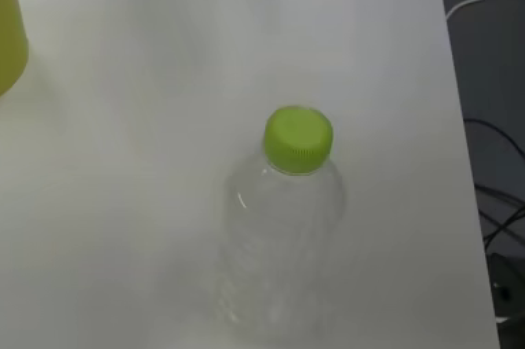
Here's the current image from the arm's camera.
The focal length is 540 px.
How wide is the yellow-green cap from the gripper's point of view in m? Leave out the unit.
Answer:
0.030
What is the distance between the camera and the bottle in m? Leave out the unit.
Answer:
0.266
